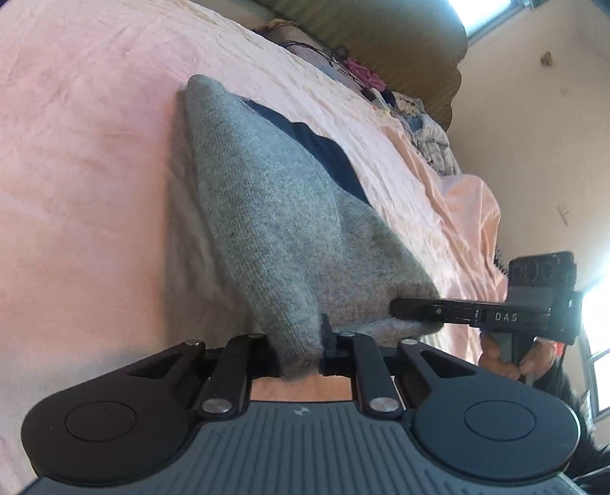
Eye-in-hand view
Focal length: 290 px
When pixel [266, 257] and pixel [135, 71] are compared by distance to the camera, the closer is pixel [266, 257].
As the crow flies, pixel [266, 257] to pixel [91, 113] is 18.1 centimetres.
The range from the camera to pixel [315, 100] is 48.2 centimetres.
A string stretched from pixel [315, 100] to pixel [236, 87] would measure 21.3 centimetres.
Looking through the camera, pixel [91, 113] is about 15.4 centimetres away.
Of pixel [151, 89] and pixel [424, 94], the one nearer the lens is pixel [151, 89].
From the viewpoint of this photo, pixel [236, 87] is 31.6 centimetres away.
